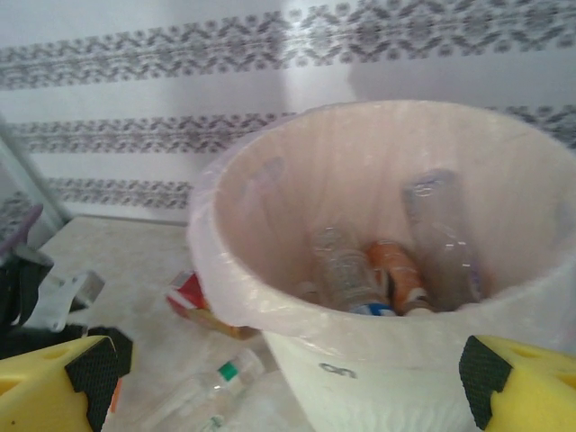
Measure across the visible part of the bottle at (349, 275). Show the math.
Physical size: about 5.2 cm
Edge pixels: (324, 286), (370, 267)
Apparent size = sqrt((370 - 324)^2 + (286 - 267)^2) = 50 px
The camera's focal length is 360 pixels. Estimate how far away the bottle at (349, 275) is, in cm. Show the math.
Distance from the camera = focal length * physical size / apparent size = 360 * 5.2 / 50 = 37.4 cm
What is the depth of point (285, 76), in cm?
49.3
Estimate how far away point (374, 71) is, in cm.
45.4
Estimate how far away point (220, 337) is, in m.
0.524
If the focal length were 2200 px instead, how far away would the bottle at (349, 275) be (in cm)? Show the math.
Distance from the camera = focal length * physical size / apparent size = 2200 * 5.2 / 50 = 228.8 cm
